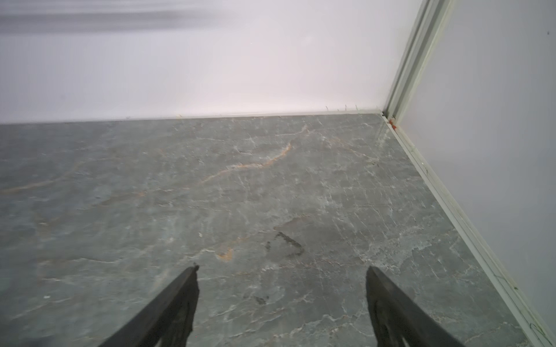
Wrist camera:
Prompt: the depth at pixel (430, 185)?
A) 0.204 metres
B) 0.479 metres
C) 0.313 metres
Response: C)

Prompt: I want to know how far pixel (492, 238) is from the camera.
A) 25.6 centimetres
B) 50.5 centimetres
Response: A)

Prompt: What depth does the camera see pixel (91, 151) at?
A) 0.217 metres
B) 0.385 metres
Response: B)

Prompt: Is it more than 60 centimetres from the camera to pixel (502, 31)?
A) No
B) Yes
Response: A)

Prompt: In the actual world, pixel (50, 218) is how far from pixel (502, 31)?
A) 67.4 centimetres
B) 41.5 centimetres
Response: A)

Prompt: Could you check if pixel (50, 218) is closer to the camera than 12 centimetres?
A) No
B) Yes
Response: A)

